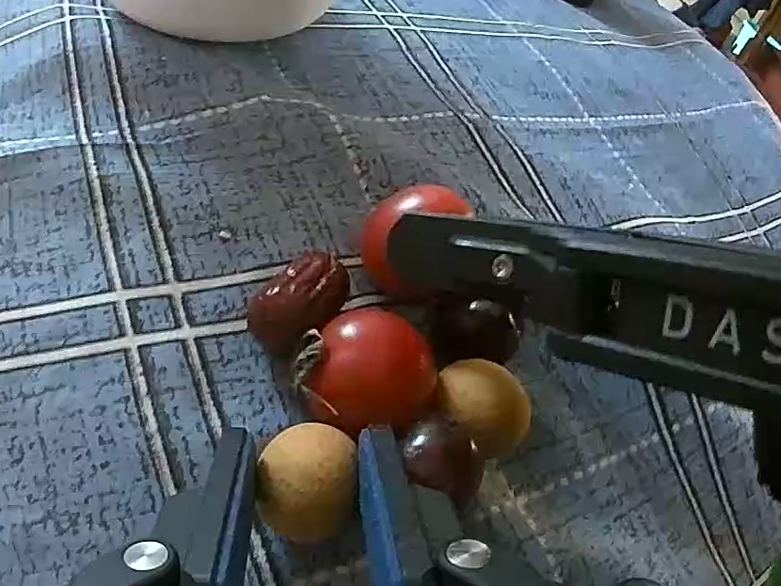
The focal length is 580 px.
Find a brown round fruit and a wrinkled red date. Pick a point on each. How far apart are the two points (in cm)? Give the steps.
Brown round fruit: pixel (304, 491), depth ≈ 11.6 cm
Wrinkled red date: pixel (304, 295), depth ≈ 14.9 cm
Difference across the image ≈ 4.0 cm
Depth difference = 14.9 - 11.6 = 3.3 cm
Distance = √(difference across the image² + depth difference²) = √(4.0² + 3.3²) = 5.2 cm
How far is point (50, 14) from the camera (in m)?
0.217
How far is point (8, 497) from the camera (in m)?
0.120
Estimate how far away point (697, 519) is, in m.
0.151
